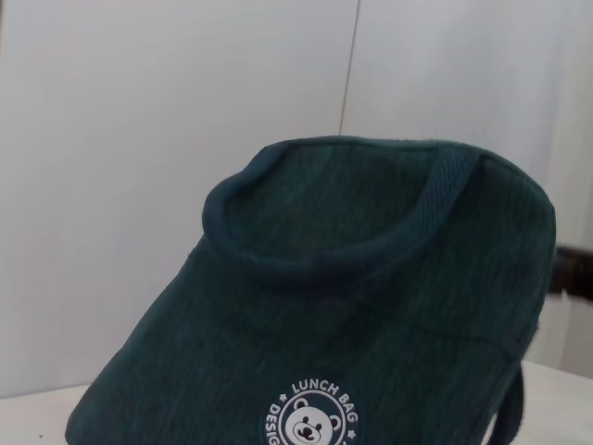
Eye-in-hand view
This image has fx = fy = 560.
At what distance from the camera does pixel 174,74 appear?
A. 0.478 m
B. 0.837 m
A

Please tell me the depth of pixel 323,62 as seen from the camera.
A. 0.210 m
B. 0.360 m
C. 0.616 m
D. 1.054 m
C

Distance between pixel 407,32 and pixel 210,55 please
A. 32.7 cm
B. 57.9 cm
A

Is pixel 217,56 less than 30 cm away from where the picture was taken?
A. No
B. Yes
A

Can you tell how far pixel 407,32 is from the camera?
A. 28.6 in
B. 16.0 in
A

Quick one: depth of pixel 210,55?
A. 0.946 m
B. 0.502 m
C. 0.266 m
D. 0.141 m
B

